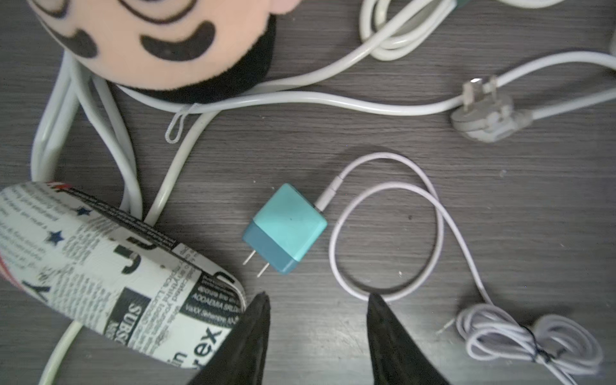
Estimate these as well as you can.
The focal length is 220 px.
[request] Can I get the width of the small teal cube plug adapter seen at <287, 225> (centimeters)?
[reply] 4.5 cm.
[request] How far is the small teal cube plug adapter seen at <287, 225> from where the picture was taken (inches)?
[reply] 5.5 in.
